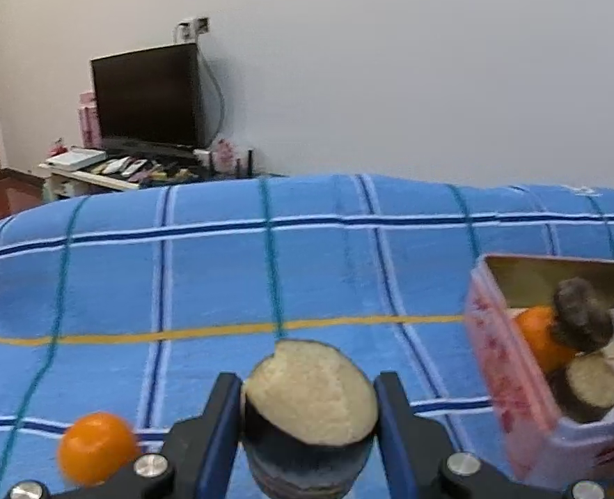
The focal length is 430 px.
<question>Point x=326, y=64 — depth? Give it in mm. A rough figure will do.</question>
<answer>1381</answer>
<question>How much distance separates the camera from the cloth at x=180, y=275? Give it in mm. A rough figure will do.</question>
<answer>286</answer>
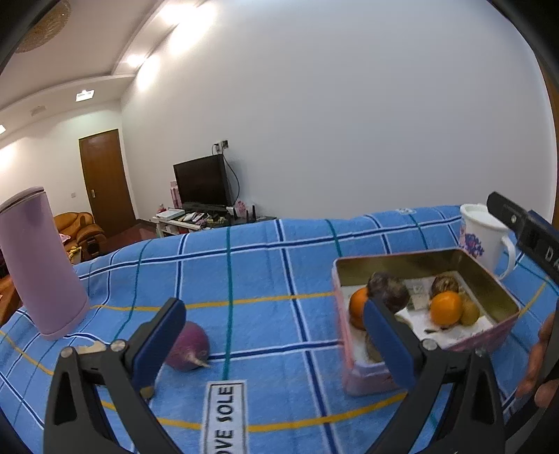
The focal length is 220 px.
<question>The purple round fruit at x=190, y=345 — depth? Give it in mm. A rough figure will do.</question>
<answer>161</answer>
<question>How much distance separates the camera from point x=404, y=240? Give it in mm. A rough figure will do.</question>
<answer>289</answer>
